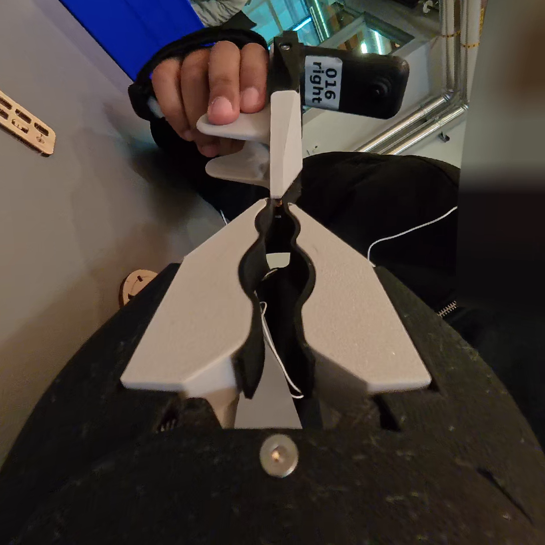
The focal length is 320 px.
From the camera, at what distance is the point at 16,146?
0.15 meters

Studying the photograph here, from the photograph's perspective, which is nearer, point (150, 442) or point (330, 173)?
point (150, 442)

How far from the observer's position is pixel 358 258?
98 mm

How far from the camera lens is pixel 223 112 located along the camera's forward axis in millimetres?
168

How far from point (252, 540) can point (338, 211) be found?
37.3cm

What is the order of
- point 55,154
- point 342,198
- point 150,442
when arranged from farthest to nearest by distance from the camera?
point 342,198 > point 55,154 > point 150,442

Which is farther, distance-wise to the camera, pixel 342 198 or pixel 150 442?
pixel 342 198

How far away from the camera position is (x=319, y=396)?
3.09 inches

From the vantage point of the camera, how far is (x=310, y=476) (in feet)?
0.17

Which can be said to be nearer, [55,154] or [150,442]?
[150,442]

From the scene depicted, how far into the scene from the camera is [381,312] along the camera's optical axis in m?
0.08

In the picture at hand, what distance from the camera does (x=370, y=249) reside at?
35.4 cm

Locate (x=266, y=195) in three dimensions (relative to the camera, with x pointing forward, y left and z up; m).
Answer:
(0.414, 0.007, 0.103)

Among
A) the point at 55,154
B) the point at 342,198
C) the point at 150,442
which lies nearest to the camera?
the point at 150,442

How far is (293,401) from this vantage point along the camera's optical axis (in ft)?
0.95

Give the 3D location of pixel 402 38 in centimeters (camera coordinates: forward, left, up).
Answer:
(292.2, -130.3, 233.9)

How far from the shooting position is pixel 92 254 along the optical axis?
6.37 inches

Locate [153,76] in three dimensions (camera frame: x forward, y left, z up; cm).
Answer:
(20.7, 8.0, 13.3)

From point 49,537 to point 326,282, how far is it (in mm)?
69

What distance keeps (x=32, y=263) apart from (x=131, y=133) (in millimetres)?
191

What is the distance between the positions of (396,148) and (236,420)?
3.46 meters

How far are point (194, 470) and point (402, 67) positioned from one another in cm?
26.5
